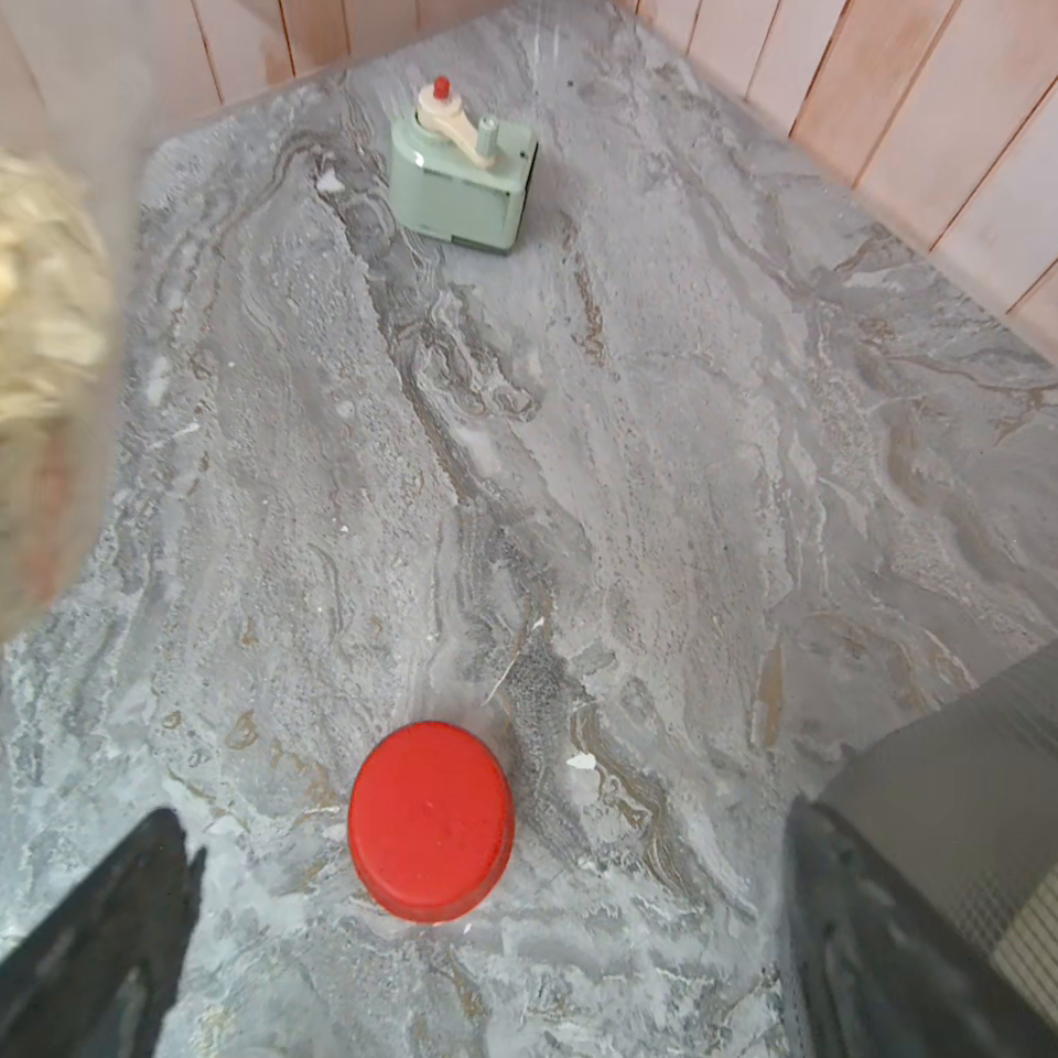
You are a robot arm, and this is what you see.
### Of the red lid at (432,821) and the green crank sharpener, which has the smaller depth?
the red lid

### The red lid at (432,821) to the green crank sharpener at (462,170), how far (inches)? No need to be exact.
about 13in

